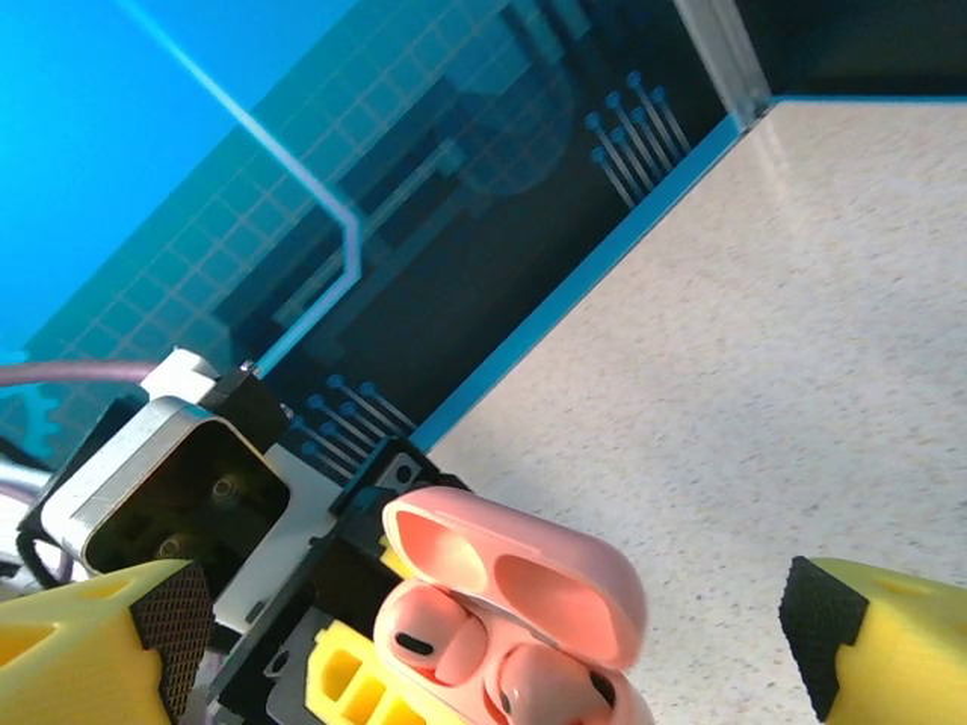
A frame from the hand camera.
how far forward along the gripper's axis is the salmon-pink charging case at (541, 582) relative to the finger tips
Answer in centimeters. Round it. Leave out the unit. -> 1
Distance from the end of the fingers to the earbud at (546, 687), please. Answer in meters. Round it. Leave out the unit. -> 0.02
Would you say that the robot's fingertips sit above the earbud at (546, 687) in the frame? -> yes
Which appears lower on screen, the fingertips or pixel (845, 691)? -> pixel (845, 691)
